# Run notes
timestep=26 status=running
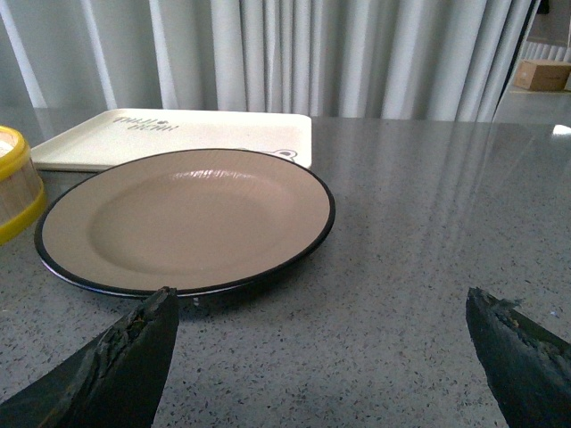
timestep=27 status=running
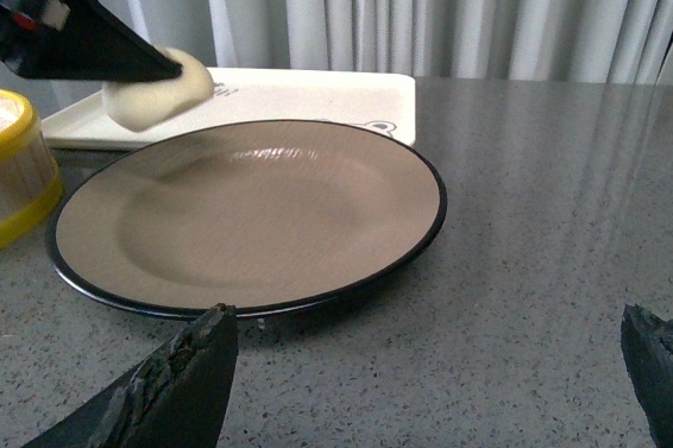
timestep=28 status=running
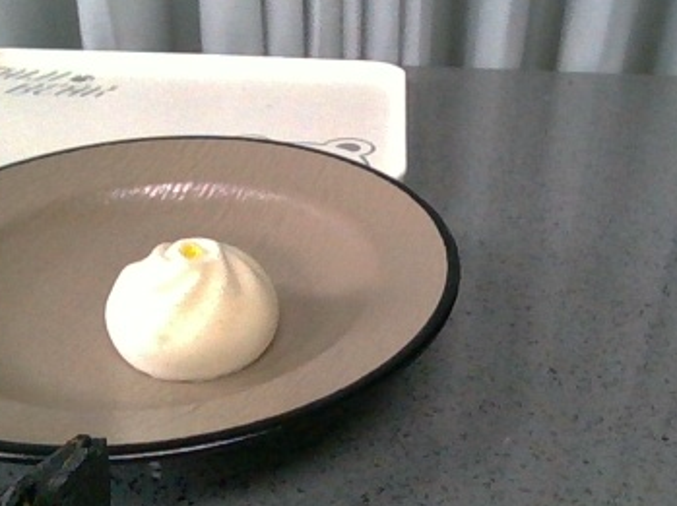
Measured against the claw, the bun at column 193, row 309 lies left.
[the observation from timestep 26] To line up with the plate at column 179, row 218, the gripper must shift left.
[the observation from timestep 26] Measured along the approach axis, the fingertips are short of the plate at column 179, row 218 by 0.201 m.
